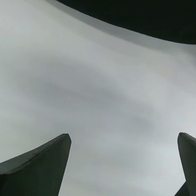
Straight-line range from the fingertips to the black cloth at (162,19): 4.1 in.
